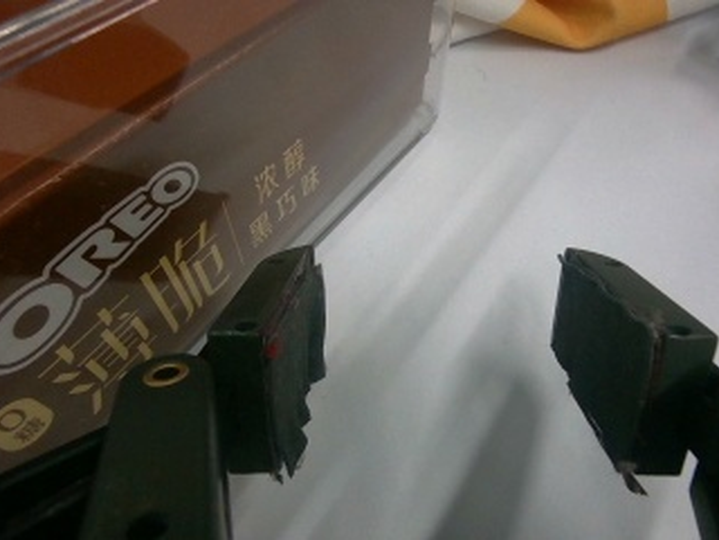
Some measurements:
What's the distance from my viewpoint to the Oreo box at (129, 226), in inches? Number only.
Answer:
3.1
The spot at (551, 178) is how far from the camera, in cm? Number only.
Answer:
14.8
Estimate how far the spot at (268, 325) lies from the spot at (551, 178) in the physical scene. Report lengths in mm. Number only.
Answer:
114
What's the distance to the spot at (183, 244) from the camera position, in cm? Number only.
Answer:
9.2
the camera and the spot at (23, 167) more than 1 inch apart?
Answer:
Yes
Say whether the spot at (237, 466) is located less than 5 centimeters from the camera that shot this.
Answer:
No
